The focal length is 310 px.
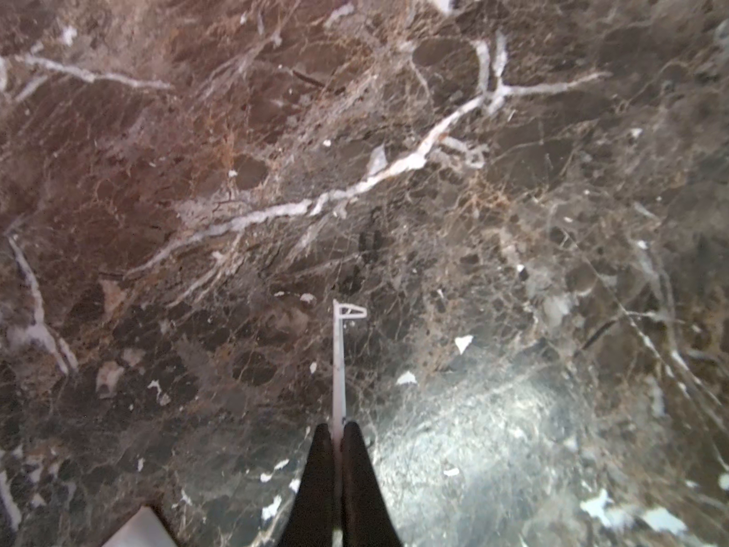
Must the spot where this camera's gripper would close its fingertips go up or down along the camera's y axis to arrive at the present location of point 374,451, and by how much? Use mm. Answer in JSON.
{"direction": "down", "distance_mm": 23}

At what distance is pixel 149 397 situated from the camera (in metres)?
0.135

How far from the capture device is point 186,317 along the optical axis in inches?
5.35

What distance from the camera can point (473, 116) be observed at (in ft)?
0.458

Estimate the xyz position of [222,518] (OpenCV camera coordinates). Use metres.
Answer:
(-0.064, 0.101, 0.134)

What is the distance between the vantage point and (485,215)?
5.46 inches

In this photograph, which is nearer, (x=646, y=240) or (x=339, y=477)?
(x=339, y=477)

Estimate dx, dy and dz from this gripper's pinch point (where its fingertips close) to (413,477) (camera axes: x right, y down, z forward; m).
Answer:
(0.030, 0.033, 0.041)

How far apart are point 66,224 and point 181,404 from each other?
10.0 centimetres

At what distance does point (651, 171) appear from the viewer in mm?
140

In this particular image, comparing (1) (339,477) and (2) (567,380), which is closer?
(1) (339,477)

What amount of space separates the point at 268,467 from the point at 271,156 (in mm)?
131

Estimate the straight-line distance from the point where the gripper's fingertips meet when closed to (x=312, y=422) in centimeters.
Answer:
4.5

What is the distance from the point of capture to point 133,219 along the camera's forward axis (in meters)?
0.137

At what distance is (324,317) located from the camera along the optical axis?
13.7 centimetres

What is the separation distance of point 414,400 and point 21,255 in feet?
0.653

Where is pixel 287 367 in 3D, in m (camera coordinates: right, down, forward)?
(-0.035, 0.039, 0.136)

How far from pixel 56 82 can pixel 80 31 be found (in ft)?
0.089

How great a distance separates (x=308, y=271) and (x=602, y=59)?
0.507 feet

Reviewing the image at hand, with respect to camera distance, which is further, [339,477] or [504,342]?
[504,342]

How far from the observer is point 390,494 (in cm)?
13.5

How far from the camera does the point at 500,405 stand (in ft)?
0.449

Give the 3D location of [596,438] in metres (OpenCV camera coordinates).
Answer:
(0.094, 0.063, 0.137)

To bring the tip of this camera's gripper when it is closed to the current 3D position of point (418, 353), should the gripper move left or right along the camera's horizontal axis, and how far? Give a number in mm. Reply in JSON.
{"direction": "right", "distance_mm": 32}

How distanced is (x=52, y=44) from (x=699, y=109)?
0.302 metres
